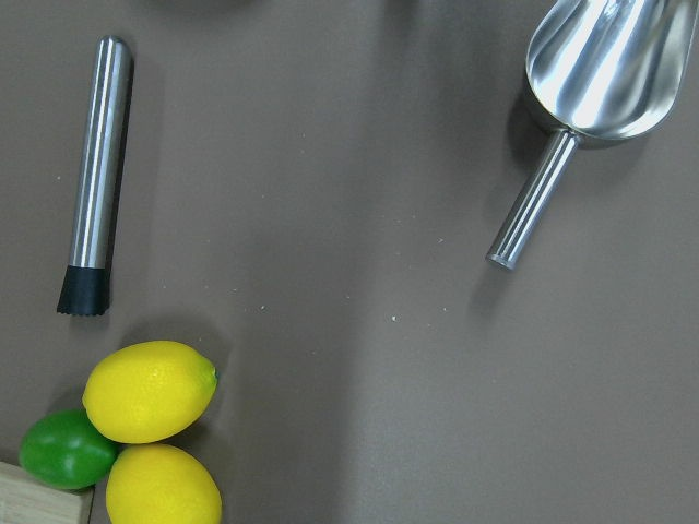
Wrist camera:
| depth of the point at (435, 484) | 36.3 centimeters. |
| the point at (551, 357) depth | 35.6 centimeters. |
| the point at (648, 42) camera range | 33.3 centimeters. |
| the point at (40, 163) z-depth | 39.3 centimeters. |
